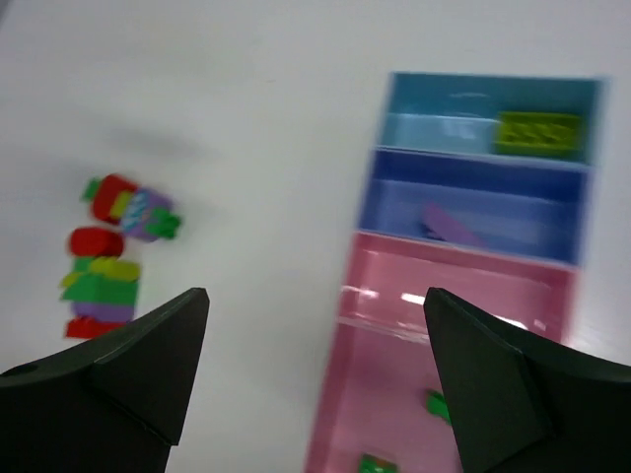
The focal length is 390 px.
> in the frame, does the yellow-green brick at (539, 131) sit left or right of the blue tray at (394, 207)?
right
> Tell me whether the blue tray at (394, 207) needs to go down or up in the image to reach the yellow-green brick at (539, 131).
up
